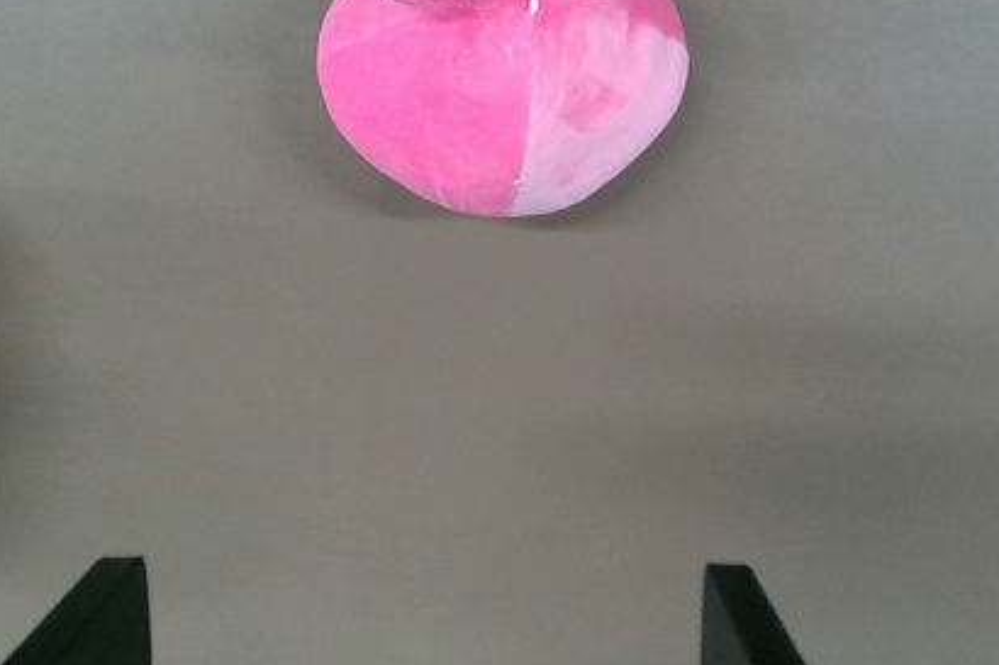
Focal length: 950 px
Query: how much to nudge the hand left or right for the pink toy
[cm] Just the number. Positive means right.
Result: 1.6
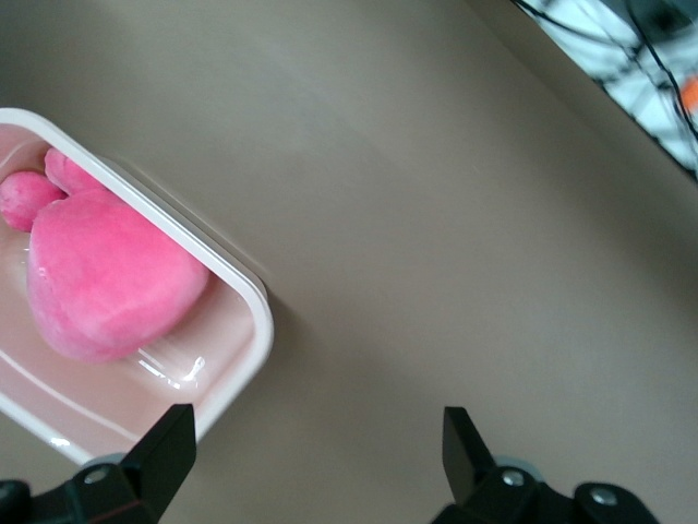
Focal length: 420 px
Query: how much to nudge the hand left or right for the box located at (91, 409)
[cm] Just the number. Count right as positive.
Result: -25.5
